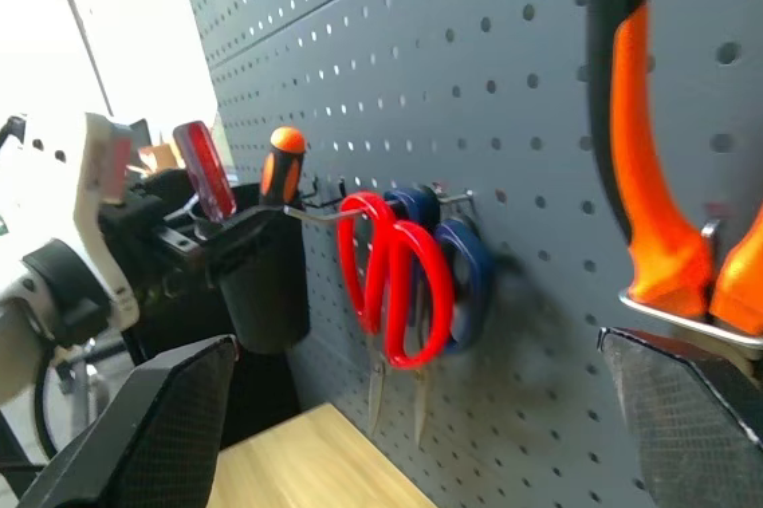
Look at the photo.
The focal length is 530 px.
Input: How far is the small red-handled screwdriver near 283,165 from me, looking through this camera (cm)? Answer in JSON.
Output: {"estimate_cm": 33.6}
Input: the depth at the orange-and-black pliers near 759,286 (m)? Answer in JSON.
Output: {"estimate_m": 0.126}
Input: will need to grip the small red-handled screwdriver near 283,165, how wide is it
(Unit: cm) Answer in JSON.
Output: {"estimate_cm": 2.4}
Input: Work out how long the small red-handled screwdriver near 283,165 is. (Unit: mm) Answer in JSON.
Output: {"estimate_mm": 50}
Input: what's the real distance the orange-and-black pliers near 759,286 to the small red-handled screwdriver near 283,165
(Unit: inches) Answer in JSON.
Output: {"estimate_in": 10.7}
